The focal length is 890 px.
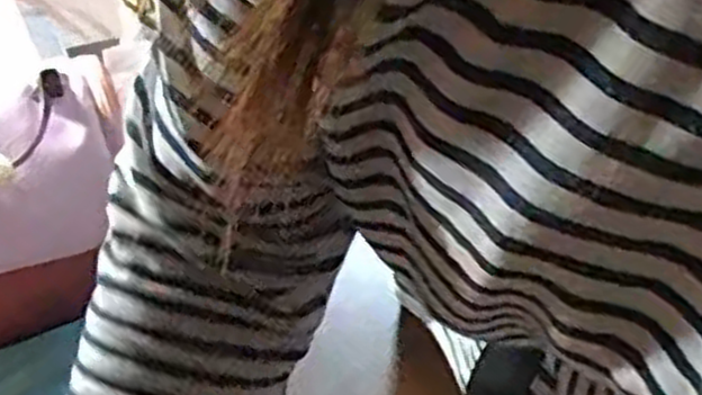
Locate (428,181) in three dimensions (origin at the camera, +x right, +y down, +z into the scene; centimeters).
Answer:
(2.3, -0.5, 28.4)

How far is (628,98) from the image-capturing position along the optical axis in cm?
22.0

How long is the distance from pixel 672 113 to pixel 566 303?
0.251ft

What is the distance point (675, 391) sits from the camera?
0.260 meters

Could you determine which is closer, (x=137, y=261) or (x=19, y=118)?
(x=137, y=261)

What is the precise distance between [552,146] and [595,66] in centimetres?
2.6

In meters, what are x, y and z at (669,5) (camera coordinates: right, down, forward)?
(0.068, -0.041, 0.206)

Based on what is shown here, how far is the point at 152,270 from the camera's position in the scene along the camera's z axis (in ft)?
1.115

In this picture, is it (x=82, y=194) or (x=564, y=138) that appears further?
(x=82, y=194)

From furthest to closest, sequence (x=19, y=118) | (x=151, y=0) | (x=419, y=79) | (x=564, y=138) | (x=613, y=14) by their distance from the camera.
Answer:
(x=151, y=0), (x=19, y=118), (x=419, y=79), (x=564, y=138), (x=613, y=14)

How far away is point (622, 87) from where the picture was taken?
0.220 m

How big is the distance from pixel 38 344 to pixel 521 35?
20.07 inches

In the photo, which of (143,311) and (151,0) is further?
(151,0)

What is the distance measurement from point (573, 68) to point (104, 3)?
1450 mm

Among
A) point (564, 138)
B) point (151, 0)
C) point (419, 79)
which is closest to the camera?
point (564, 138)

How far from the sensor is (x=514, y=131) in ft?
0.816

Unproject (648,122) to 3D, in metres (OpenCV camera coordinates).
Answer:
(0.068, -0.017, 0.220)

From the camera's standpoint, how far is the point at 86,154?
59.5 centimetres

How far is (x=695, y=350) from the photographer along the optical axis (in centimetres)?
24.5

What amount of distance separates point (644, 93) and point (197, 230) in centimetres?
17.8

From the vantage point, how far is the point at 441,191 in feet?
0.920

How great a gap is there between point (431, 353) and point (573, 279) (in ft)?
1.211

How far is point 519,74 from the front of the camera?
239 millimetres
